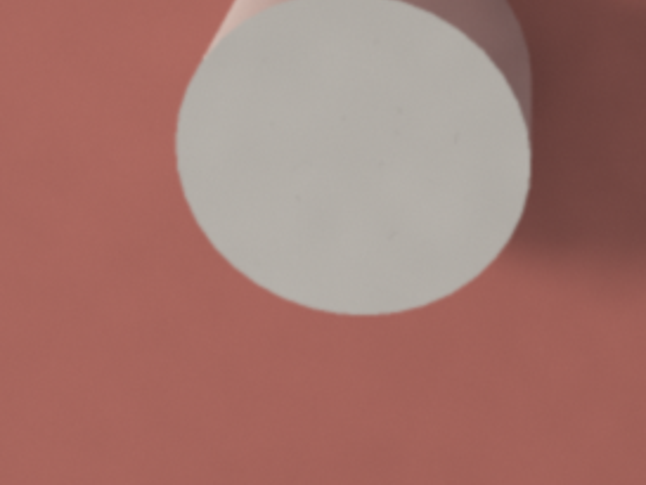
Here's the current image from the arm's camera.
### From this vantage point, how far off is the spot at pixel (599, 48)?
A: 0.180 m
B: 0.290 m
A

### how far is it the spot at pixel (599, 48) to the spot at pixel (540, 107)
0.011 m.

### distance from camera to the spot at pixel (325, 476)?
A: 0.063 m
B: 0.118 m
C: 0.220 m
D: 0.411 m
C

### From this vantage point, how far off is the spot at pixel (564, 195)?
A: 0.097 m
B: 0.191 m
B

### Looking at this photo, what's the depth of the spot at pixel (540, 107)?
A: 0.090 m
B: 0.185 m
B

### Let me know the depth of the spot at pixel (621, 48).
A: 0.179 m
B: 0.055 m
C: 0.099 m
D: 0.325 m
A

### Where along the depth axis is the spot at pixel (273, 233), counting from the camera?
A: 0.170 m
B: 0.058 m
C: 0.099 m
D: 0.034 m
A

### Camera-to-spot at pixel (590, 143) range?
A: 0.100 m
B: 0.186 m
B

